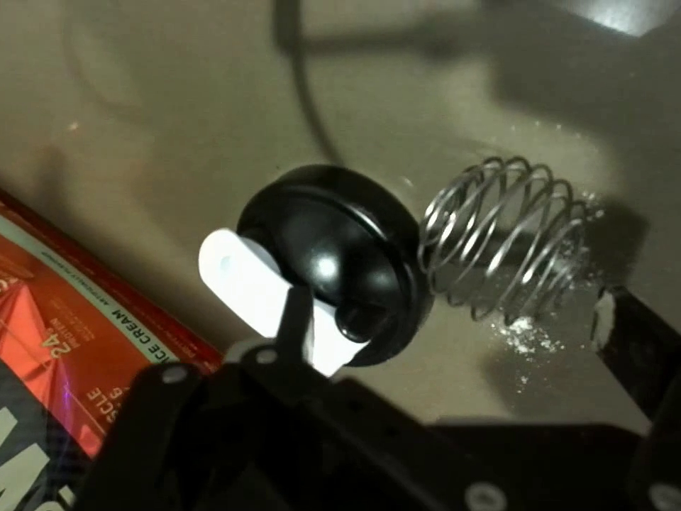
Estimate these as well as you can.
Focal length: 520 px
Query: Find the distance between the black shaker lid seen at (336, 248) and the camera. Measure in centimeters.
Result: 21.1
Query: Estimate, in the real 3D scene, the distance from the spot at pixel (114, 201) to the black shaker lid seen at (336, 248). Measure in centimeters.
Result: 16.9
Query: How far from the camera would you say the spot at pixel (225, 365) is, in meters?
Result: 0.124
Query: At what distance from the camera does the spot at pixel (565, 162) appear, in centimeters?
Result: 17.6
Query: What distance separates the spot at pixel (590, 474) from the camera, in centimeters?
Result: 8.3
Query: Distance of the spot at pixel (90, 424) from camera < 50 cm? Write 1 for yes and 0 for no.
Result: 1
